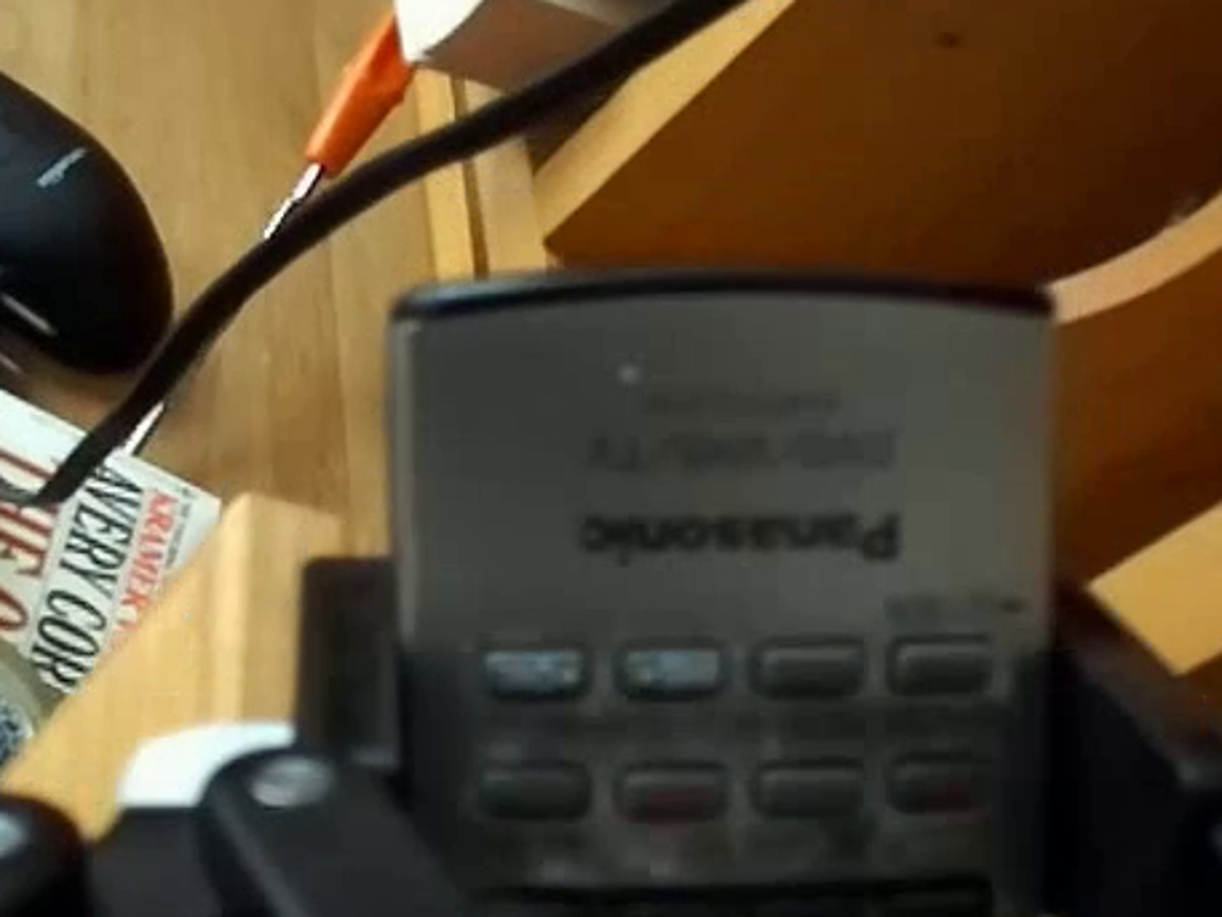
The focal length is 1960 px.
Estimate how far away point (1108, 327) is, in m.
0.304
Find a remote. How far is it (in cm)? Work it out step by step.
Location: (723, 490)
Opposite edges: (399, 690), (1035, 685)
Apparent size = sqrt((1035 - 399)^2 + (690 - 685)^2) = 636 px
Physical size ≈ 4.7 cm
Depth = focal length * physical size / apparent size = 1960 * 4.7 / 636 = 14.5 cm
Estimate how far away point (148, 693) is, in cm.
20.5
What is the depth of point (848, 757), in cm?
14.5
